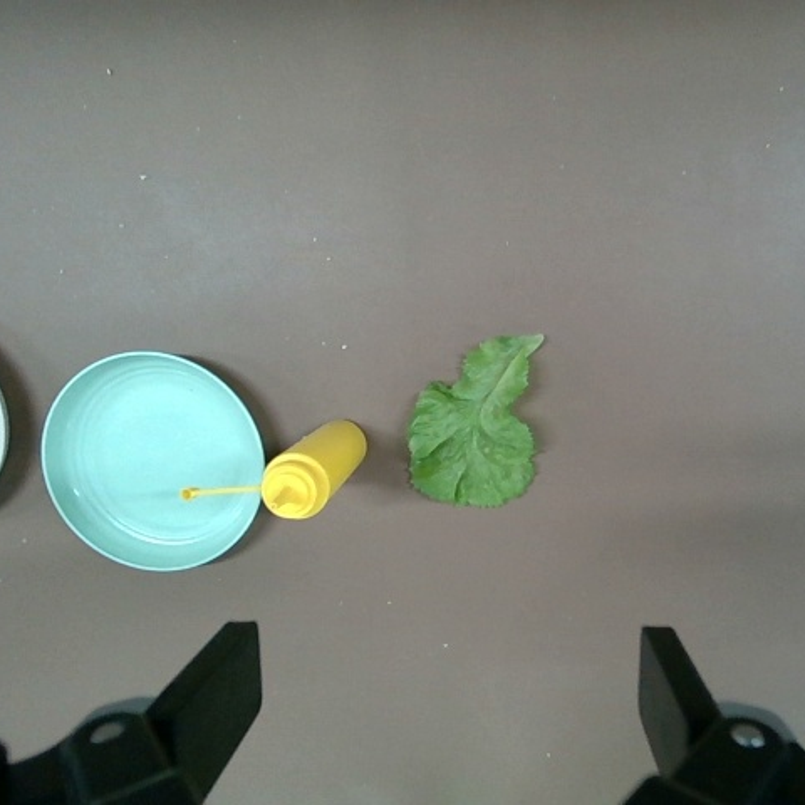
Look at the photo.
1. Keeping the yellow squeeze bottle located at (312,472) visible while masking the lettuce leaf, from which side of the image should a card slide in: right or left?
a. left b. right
b. right
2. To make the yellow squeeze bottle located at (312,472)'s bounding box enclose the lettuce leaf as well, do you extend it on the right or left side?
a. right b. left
a. right
